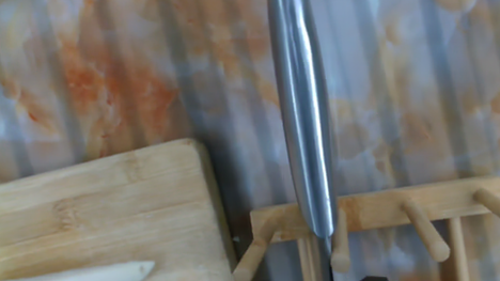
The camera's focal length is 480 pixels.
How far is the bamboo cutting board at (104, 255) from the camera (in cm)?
30.7
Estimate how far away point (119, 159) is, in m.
0.301
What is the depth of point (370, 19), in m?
0.303
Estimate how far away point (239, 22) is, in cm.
30.6
